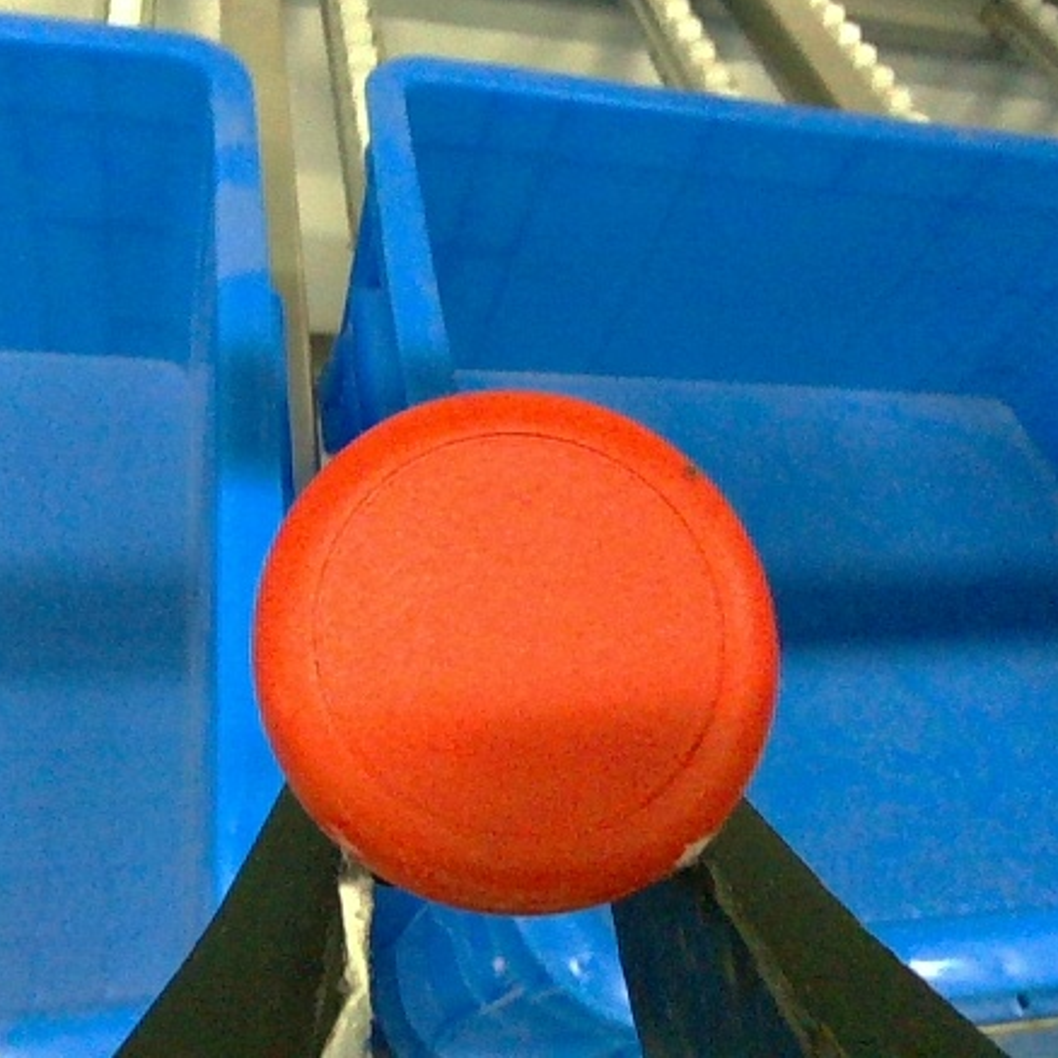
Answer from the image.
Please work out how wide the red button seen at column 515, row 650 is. Around 3.6 centimetres
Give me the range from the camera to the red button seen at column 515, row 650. Around 6.6 centimetres
